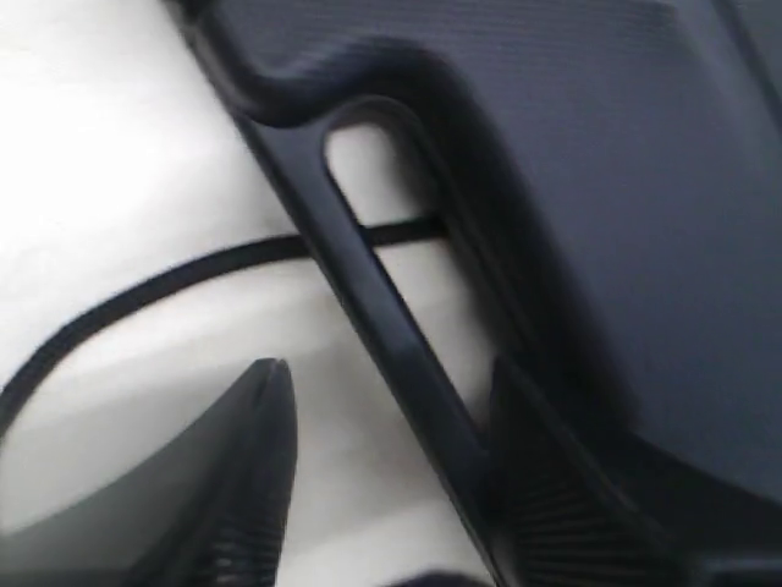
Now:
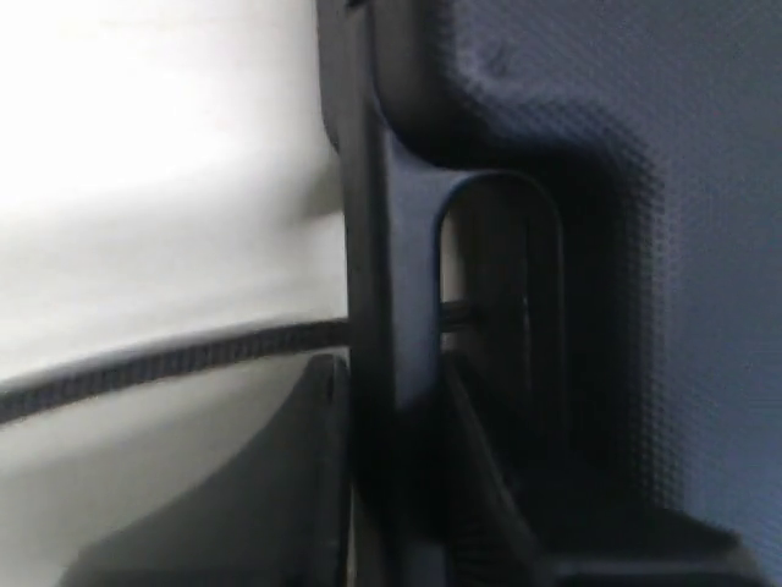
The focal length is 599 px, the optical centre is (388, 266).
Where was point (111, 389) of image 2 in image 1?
[267, 257]
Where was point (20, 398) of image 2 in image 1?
[203, 264]
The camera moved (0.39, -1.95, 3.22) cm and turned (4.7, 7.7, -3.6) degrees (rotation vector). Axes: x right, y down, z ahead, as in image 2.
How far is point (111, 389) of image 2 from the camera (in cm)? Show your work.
In image 1: (267, 257)
Lens distortion: small
With the camera's turn undone = (267, 257) rotated by (-4.7, -7.7, 3.6) degrees = (179, 296)
Shift in y = 296 - 389 = -93 px
Pixels from centre = 296 - 266 = 30 px
Depth = (focal length · move down - pixels from centre · move ahead) / shift = (599 · (-1.95) - 30 · 3.22) / (-93) = (-1168.05 - 96.6) / (-93) = -1264.65 / (-93) = 13.6 cm
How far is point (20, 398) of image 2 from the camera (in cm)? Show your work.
In image 1: (203, 264)
Lens distortion: small
With the camera's turn undone = (203, 264) rotated by (-4.7, -7.7, 3.6) degrees = (109, 300)
Shift in y = 300 - 398 = -98 px
Pixels from centre = 300 - 266 = 34 px
Depth = (focal length · move down - pixels from centre · move ahead) / shift = (599 · (-1.95) - 34 · 3.22) / (-98) = (-1168.05 - 109.48) / (-98) = -1277.53 / (-98) = 13.0 cm
